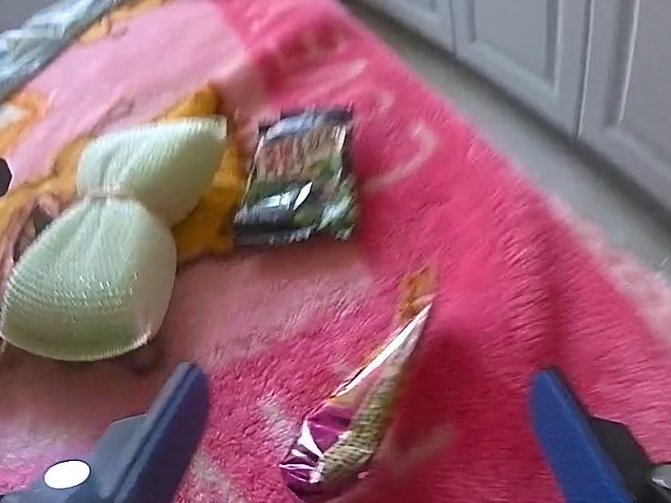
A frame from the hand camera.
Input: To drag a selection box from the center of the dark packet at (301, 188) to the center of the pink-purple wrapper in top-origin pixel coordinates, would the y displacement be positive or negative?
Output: Positive
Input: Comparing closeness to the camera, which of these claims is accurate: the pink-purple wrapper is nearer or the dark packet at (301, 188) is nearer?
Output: The pink-purple wrapper is nearer
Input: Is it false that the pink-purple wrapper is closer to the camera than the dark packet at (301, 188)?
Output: No
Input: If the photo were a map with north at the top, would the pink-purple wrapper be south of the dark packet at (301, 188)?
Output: Yes
